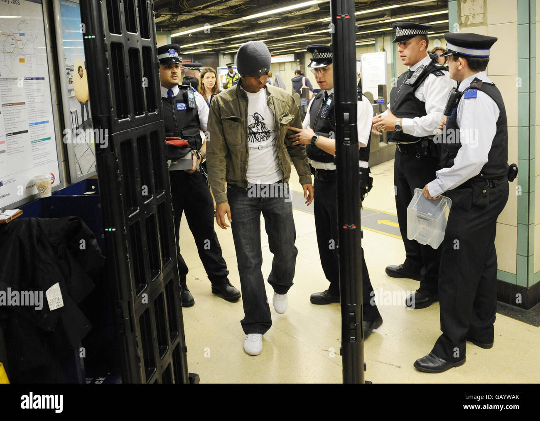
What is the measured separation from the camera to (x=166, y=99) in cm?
332

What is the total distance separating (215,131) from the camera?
2.67 m

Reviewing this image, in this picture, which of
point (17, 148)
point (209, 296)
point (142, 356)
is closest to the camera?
point (142, 356)

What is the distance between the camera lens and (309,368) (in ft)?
8.66

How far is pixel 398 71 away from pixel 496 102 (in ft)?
61.7

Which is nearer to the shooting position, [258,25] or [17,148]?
[17,148]

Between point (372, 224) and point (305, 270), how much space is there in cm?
143

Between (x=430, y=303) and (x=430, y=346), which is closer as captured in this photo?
(x=430, y=346)

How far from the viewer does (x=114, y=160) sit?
1504 mm

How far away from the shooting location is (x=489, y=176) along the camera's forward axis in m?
2.49

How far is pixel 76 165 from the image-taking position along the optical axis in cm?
310

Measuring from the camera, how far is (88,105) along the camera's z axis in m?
3.24

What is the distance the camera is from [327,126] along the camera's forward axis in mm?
2969

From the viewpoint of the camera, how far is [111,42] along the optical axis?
153 cm

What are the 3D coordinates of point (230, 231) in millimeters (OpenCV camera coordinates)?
(-439, 234, 5230)

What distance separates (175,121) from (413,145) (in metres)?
1.67

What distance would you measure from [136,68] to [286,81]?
93.1ft

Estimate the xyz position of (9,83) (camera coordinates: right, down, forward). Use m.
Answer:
(-1.30, -0.64, 2.36)

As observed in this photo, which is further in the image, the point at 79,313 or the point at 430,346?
the point at 430,346

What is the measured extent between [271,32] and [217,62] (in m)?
10.3

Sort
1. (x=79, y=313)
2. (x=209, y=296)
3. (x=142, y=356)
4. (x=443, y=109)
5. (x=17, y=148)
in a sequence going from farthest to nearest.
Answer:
(x=209, y=296)
(x=443, y=109)
(x=17, y=148)
(x=79, y=313)
(x=142, y=356)

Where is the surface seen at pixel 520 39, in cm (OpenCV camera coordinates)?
(156, -107, 294)

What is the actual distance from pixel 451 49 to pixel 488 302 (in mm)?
1423
